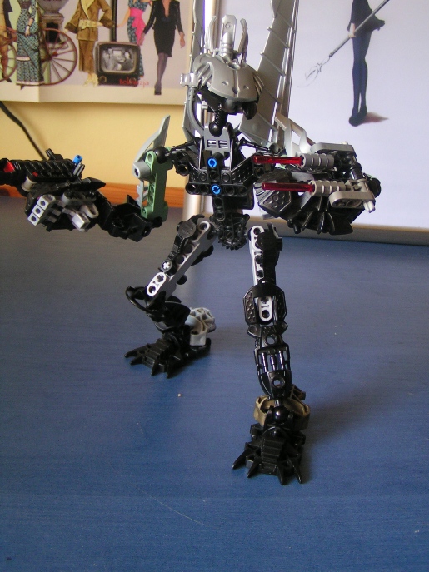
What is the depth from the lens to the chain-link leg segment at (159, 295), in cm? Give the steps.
Opposite edges: (177, 225), (175, 371)
Actual span parallel to the image plane ≈ 9.2 cm
Span in pixels = √((177 − 175)² + (371 − 225)²) = 146 px
Focal length ≈ 700 px
Distance = focal length × actual span ÷ span in pixels = 700 × 9.2 ÷ 146 = 44.1 cm
